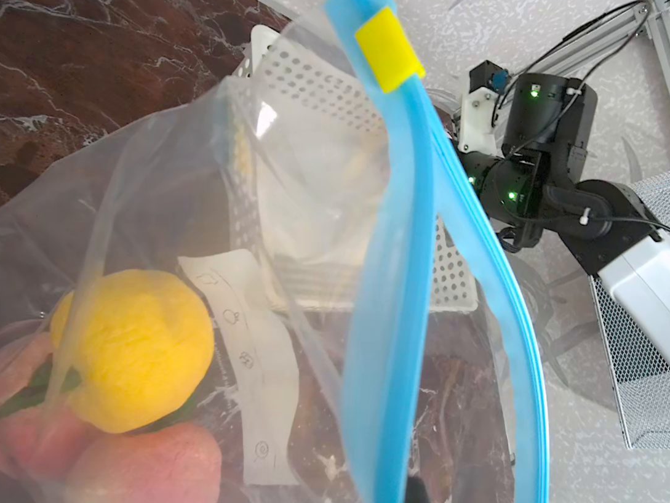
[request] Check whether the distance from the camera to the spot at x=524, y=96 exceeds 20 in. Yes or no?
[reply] No.
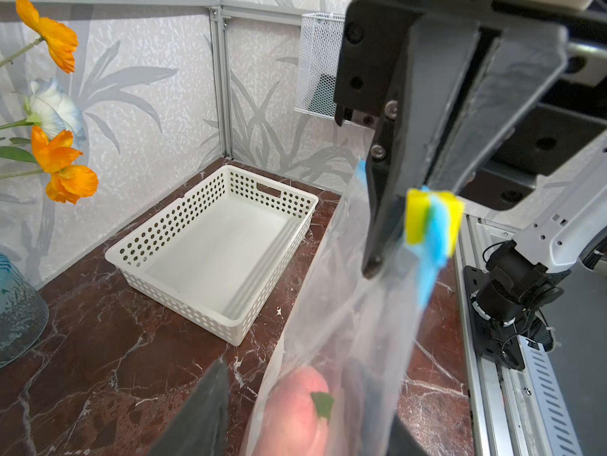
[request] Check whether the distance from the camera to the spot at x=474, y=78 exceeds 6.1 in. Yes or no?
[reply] No.
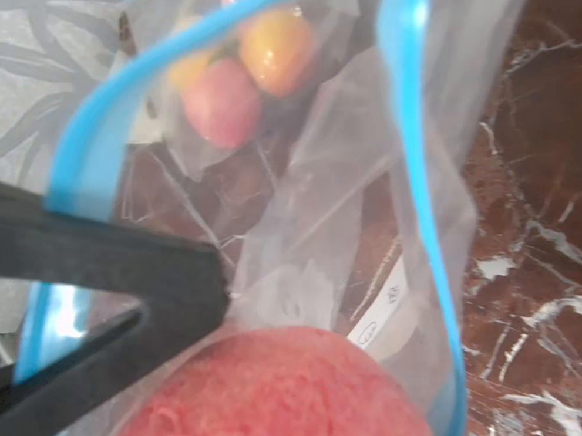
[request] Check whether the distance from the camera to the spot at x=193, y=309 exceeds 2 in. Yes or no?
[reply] Yes.
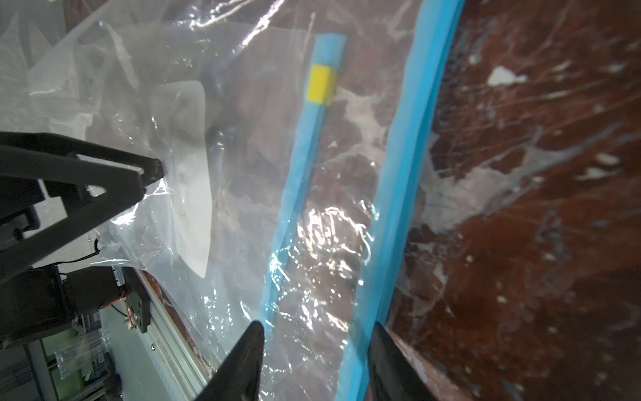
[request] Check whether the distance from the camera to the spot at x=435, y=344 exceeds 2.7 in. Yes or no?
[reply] Yes.
